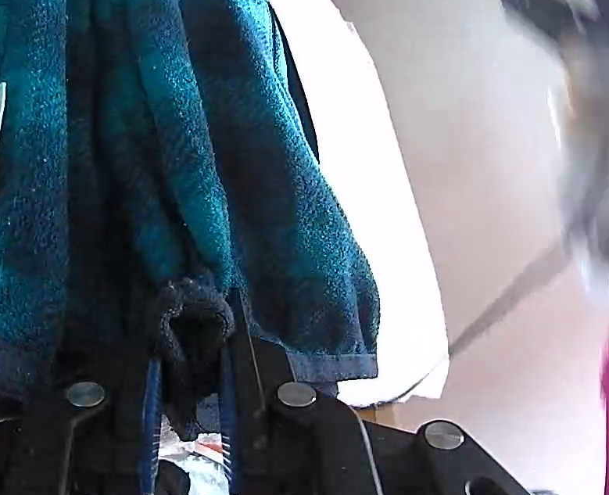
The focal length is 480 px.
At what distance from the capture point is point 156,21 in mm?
128

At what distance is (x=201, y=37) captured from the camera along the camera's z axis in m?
0.148

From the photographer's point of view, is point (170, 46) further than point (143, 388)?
Yes

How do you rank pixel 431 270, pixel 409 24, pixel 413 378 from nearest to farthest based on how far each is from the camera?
pixel 413 378, pixel 431 270, pixel 409 24

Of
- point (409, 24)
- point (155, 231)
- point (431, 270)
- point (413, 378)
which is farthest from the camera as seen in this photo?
point (409, 24)

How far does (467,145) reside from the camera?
124.7 cm

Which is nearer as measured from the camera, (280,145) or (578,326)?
(280,145)

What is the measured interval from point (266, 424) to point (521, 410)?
1.210m

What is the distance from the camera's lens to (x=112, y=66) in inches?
4.93

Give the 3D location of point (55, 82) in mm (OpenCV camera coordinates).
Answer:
(-59, -39, 100)

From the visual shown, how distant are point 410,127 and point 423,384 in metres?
0.933

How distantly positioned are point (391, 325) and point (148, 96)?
35.9 cm

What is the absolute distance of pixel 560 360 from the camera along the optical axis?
106.2 cm

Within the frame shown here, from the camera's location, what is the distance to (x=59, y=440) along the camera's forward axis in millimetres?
62

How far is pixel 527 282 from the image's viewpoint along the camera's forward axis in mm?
1131

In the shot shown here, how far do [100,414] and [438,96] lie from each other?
4.512ft

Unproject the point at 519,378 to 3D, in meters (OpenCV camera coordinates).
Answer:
(0.550, 0.334, 1.098)

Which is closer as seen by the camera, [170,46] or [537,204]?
[170,46]

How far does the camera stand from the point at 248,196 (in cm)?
14.3

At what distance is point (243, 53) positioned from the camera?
15.1cm

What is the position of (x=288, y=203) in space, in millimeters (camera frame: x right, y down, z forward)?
(-5, -13, 147)

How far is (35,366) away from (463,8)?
1.505 meters

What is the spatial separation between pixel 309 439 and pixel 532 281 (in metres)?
1.203
